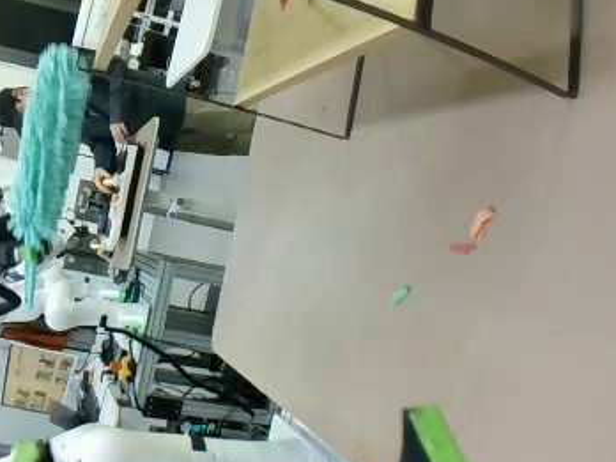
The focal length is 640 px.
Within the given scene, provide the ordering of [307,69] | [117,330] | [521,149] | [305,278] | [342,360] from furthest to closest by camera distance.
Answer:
[117,330] → [305,278] → [342,360] → [307,69] → [521,149]

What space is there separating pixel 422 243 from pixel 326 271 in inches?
8.03

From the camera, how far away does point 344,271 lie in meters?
0.78

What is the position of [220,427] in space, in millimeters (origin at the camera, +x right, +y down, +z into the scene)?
(-335, 782, 2443)

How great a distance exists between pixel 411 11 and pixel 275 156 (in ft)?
2.19

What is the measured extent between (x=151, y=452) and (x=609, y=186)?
746 mm

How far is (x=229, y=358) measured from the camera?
1075 mm

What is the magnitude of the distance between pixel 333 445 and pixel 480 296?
27.8 centimetres

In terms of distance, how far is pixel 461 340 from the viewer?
55.0cm

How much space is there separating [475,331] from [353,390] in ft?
0.68

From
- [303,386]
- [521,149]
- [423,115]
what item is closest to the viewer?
[521,149]

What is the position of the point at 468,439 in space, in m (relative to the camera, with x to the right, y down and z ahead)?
(0.138, 0.173, 0.508)

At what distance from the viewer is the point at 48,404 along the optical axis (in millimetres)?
3040

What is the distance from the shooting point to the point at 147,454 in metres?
0.89

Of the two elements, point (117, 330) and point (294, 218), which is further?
point (117, 330)

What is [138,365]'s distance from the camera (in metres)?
2.25

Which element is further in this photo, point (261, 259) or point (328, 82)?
point (261, 259)

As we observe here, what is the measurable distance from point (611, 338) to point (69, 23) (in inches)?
204.34

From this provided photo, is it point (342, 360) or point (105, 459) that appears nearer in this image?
point (342, 360)

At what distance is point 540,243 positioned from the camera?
48.7 cm

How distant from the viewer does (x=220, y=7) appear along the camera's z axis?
5.746ft

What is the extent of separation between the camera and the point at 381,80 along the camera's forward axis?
78.4cm

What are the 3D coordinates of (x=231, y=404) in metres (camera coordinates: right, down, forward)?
(-0.297, 0.694, 2.477)
